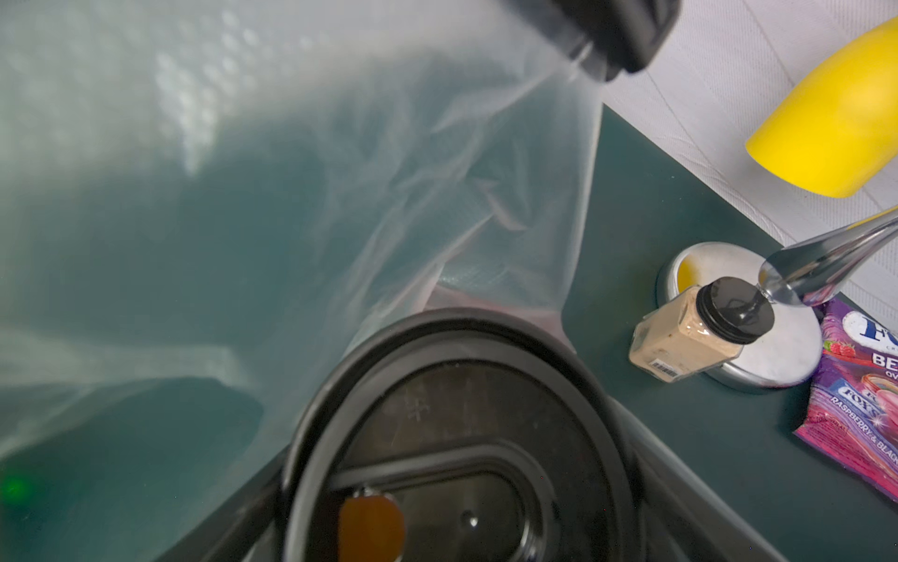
Estimate the distance from the camera to the black lid at column 734, row 307. Answer in centimetres.
=> It's roughly 22 centimetres from the lens.
For a 8 centimetres opening, is the black lid at column 734, row 307 narrow enough? True or false?
=> true
The bottle at column 693, row 334 — depth (centimetres)?
=> 24 centimetres or so.
